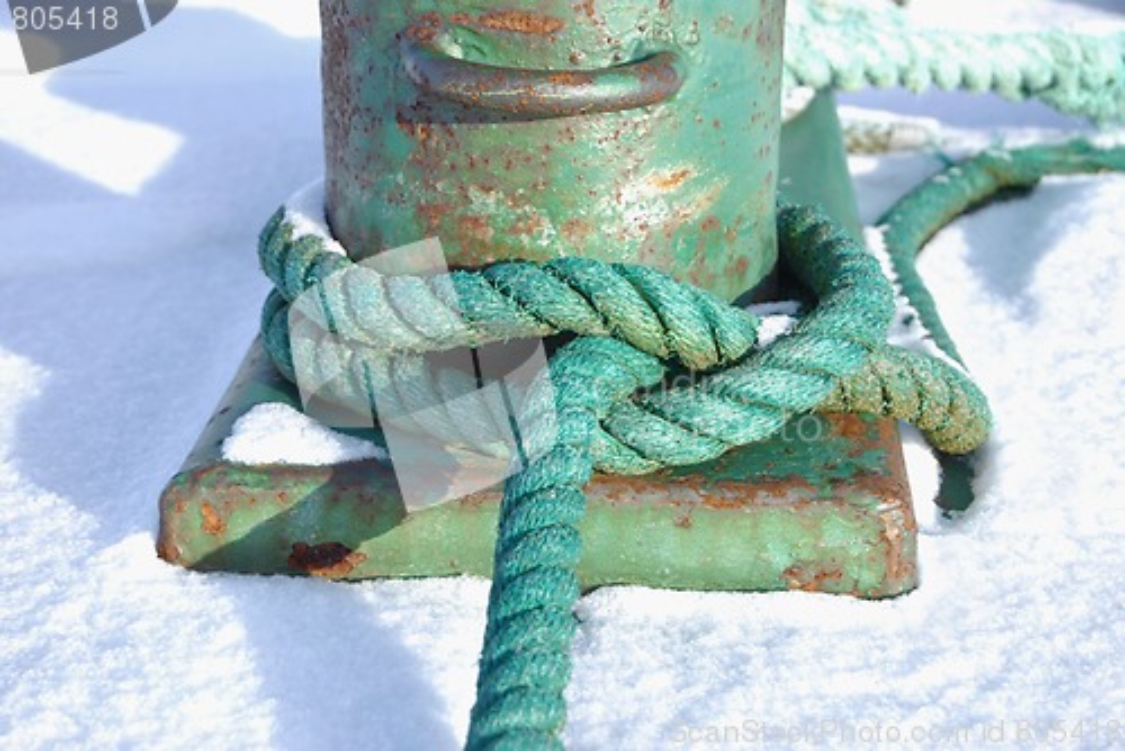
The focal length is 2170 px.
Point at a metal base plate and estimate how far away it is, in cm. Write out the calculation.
Pixel: (631, 520)
Endpoints: (165, 507), (914, 527)
Size in the image = sqrt((914 - 165)**2 + (527 - 507)**2) = 749 px
Actual size ~ 38.0 cm
Depth = focal length * actual size / size in the image = 2170 * 38.0 / 749 = 110.1 cm
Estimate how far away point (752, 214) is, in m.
1.191
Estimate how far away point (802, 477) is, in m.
1.105
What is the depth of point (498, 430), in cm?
110.6
